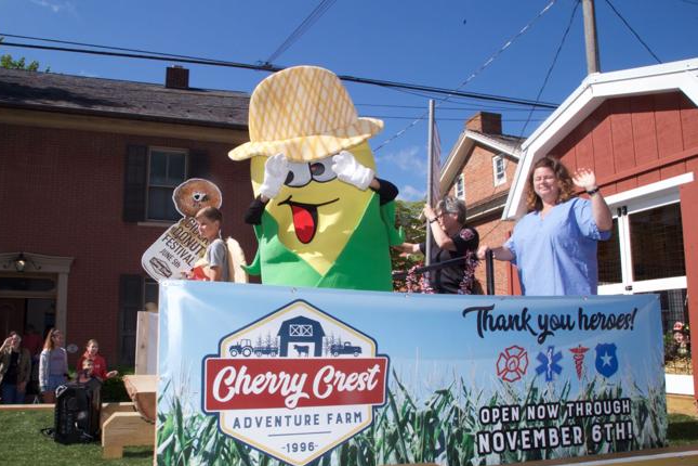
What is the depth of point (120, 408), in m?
5.84
